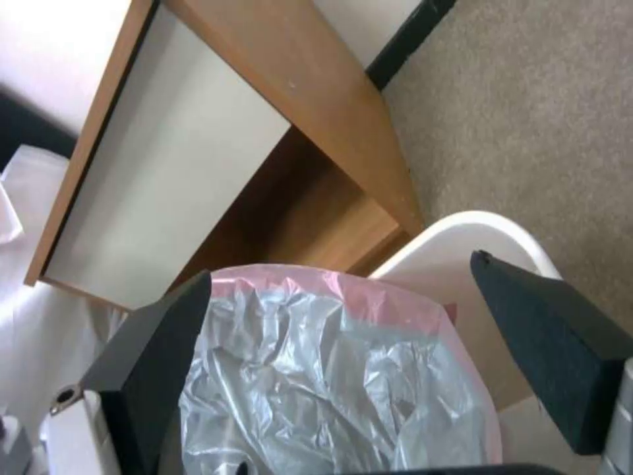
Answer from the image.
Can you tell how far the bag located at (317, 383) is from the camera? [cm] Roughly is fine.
About 22 centimetres
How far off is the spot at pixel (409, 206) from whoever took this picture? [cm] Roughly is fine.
About 51 centimetres
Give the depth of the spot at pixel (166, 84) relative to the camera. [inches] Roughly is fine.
About 12 inches
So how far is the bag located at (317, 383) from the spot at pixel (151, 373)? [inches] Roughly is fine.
About 6 inches
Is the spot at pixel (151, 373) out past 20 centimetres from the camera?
Nope
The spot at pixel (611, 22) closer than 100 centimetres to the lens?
Yep
